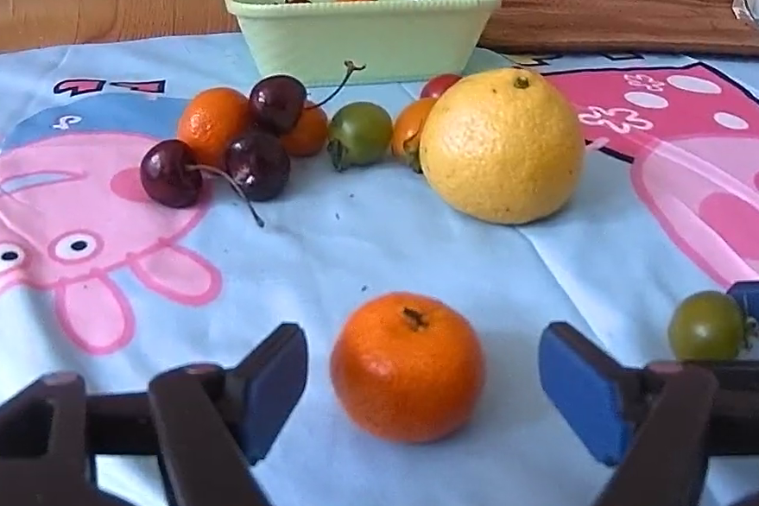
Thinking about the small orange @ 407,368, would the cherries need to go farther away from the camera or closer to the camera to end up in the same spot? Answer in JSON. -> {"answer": "closer"}
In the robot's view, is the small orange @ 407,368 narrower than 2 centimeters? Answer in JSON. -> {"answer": false}
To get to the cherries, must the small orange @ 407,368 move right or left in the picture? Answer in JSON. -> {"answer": "left"}
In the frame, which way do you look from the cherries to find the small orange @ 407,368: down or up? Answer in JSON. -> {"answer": "down"}
